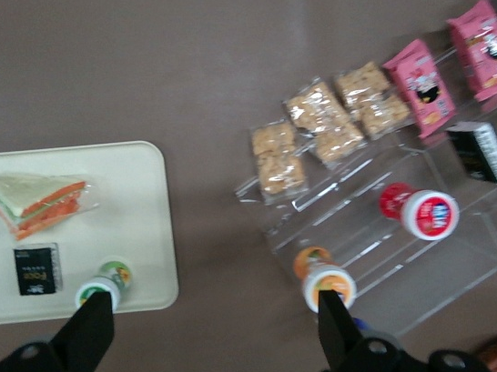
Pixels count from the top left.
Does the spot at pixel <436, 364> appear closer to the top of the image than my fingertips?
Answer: no
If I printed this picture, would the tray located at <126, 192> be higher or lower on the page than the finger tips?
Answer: higher
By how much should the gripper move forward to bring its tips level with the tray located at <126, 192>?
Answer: around 376 mm
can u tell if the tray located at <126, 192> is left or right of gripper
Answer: left
